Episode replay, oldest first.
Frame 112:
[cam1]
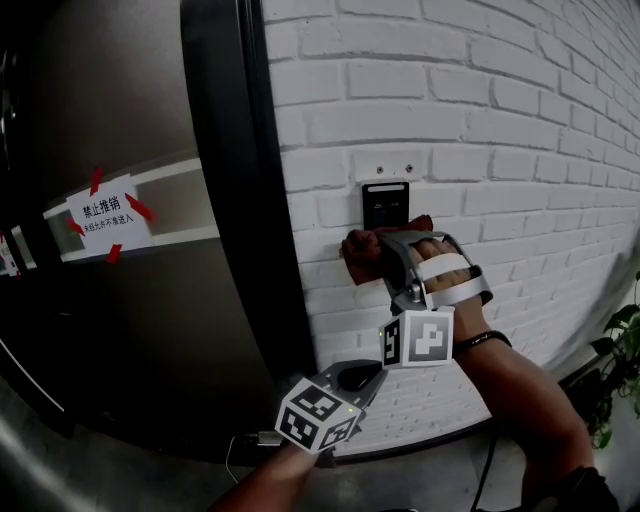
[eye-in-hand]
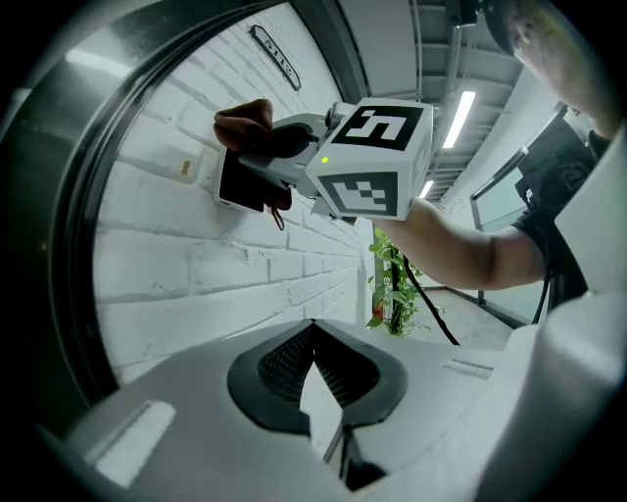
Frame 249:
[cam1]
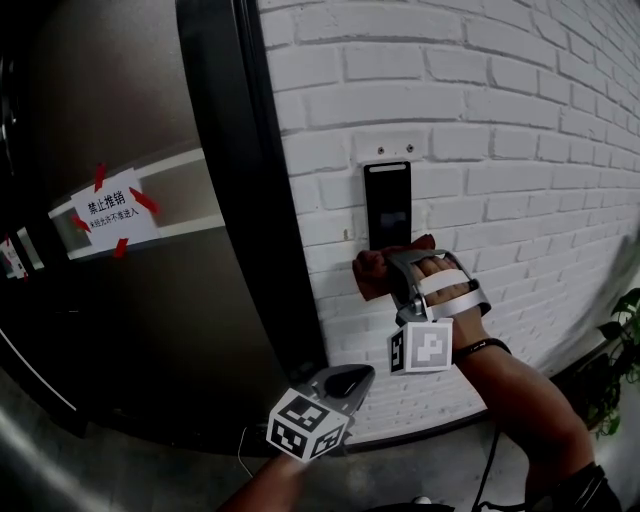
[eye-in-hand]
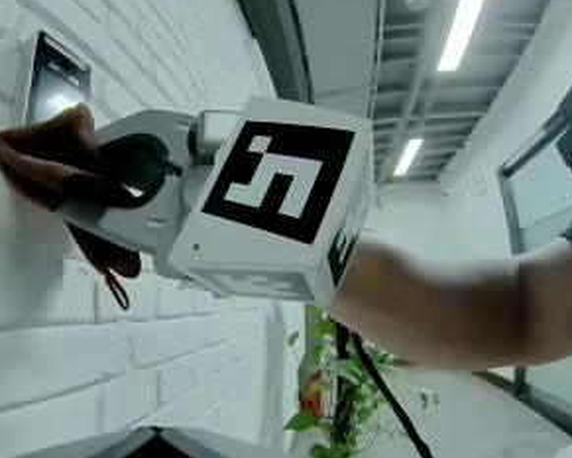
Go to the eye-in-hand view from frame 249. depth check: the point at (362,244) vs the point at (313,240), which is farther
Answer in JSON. {"value": "point at (362,244)"}
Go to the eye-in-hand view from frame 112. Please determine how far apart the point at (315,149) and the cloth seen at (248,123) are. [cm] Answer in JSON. {"value_cm": 6.6}
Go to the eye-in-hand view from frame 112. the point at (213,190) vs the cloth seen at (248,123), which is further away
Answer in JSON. {"value": "point at (213,190)"}
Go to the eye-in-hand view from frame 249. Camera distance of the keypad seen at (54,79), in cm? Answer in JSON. {"value_cm": 19.9}
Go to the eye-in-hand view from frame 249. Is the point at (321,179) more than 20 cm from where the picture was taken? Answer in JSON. {"value": false}
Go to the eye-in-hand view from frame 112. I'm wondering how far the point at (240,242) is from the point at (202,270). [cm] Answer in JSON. {"value_cm": 6.8}
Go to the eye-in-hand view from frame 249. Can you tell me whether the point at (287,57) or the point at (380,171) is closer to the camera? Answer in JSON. {"value": "point at (287,57)"}
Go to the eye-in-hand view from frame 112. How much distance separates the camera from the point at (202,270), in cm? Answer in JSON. {"value_cm": 15.0}
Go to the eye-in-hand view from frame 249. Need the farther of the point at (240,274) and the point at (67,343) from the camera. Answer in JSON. {"value": "point at (67,343)"}
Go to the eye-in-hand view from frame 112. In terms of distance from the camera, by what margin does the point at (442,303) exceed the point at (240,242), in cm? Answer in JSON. {"value_cm": 279.7}
